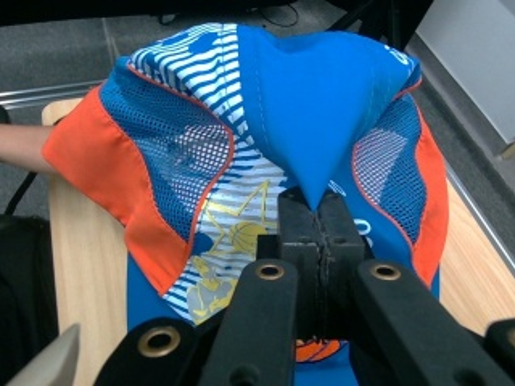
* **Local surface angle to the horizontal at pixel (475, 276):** 0°
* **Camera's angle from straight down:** 30°
